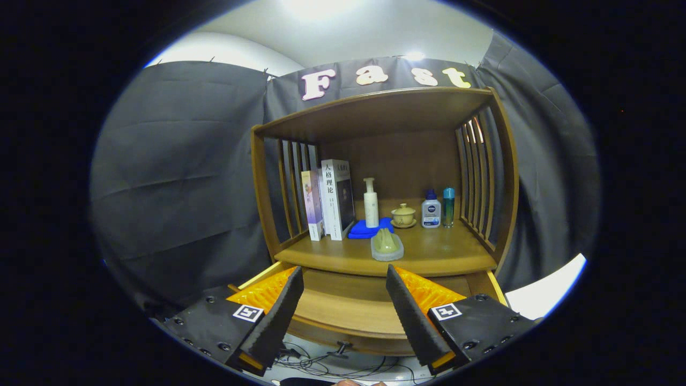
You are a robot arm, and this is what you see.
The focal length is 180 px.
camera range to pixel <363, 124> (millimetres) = 444
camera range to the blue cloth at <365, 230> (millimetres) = 504
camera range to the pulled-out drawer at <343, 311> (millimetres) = 308
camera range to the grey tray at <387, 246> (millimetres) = 353
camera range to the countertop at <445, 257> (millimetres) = 319
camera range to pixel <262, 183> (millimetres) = 396
